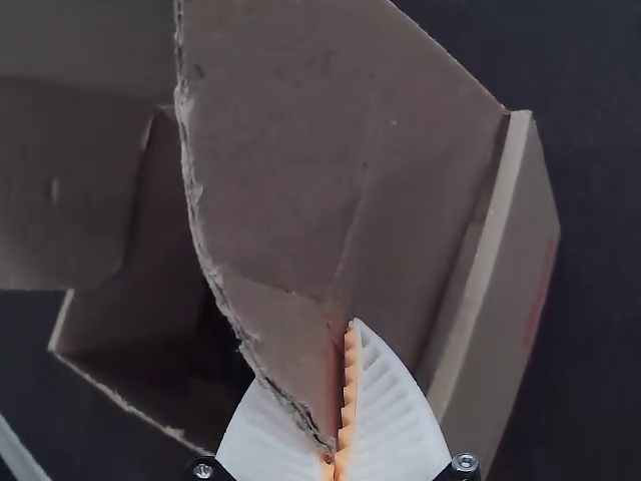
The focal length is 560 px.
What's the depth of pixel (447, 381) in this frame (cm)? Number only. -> 13
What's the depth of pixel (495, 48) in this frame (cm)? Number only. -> 28
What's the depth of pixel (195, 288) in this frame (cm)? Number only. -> 28
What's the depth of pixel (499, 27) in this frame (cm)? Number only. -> 29
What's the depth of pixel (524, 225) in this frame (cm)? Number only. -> 16
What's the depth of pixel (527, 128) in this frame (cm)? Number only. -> 15
